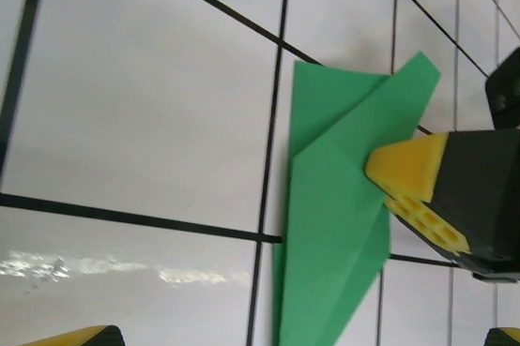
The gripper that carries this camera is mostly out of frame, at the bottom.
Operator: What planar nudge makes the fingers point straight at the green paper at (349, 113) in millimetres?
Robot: 26 mm right, 28 mm up
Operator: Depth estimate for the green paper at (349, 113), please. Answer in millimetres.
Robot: Roughly 205 mm
